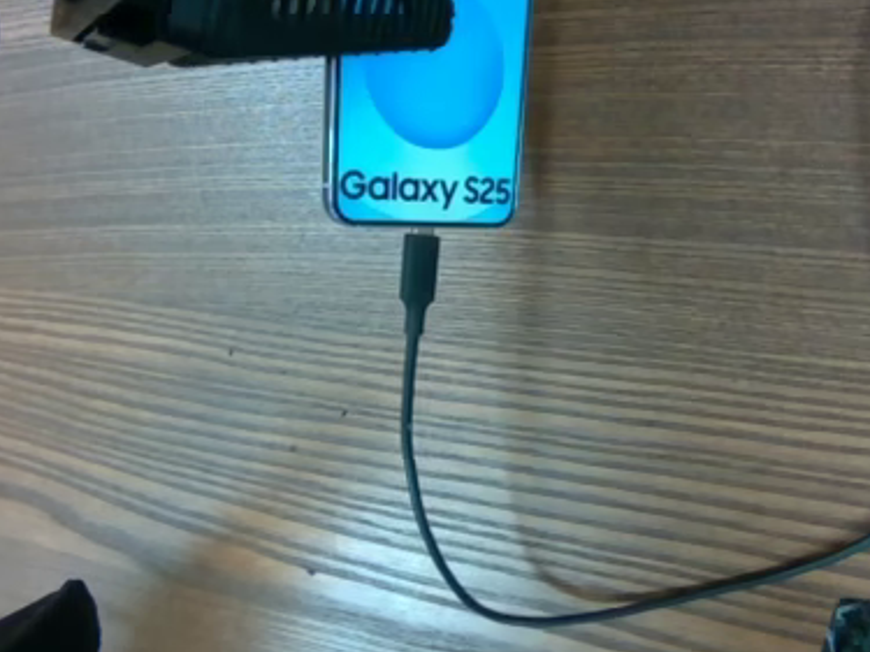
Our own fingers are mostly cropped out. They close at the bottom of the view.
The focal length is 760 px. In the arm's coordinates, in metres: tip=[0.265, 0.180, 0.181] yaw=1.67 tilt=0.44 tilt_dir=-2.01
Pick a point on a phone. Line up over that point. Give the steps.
Phone: at (425, 112)
Spot straight below the gripper: (665, 348)
Offset right in the image: about -0.077 m
Offset up in the image: about 0.081 m
Image right, in the arm's axes = (cos(yaw), sin(yaw)) = (cos(1.67), sin(1.67)) = (-0.099, 0.995)
Image up, in the arm's axes = (-sin(yaw), cos(yaw)) = (-0.995, -0.099)
Move = offset right * image right + offset up * image up = -0.077 * (-0.099, 0.995) + 0.081 * (-0.995, -0.099) = (-0.073, -0.085) m
New position = tip + move = (0.265, 0.180) + (-0.073, -0.085) = (0.192, 0.095) m
Distance to move = sqrt((-0.073)^2 + (-0.085)^2) = 0.112 m
Already lined up (within 0.02 m)? 0.112 >= 0.02, so no
